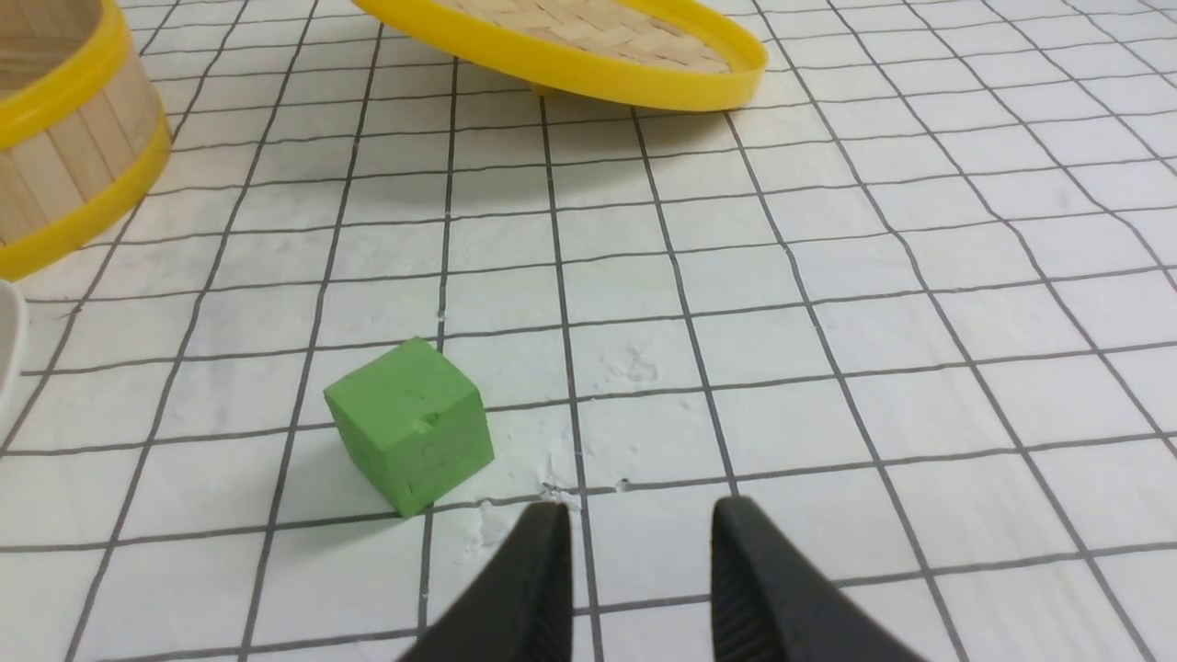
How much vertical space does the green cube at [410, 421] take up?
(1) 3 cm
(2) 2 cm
1
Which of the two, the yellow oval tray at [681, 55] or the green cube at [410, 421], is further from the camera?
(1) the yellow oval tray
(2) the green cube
1
